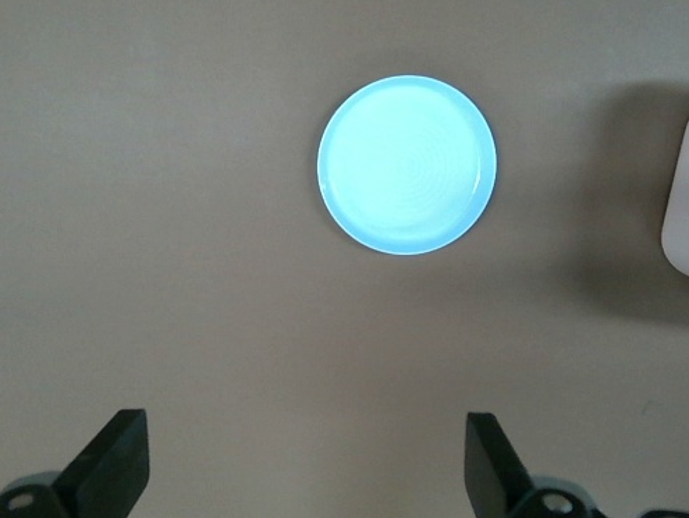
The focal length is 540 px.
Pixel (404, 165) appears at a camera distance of 0.58 m.
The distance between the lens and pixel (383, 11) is 0.55 m.
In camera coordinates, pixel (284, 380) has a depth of 0.63 m.
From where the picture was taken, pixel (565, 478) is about 0.65 m away.
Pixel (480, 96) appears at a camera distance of 0.56 m.
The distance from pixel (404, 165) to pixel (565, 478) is 0.42 m.
